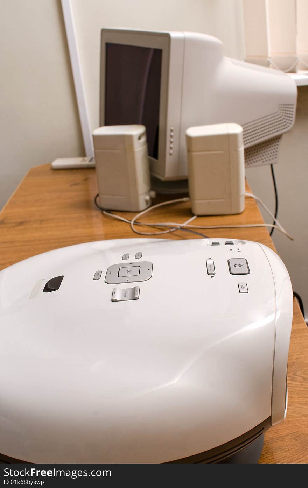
lens-to-dark monitor screen at pixel (133, 89) distance (m):
1.43
the monitor front bezel at pixel (164, 80) camera range (m):
1.31
the white cable at pixel (187, 223) depth (from camera) (m):
1.31
